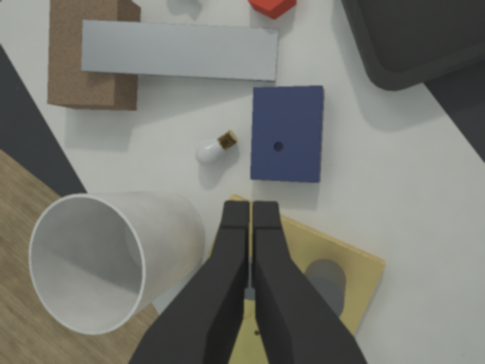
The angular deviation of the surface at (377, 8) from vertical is 90°.
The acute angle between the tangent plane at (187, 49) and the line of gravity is 76°.
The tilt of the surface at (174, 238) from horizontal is 87°.
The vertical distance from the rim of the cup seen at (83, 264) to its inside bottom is 109 mm.
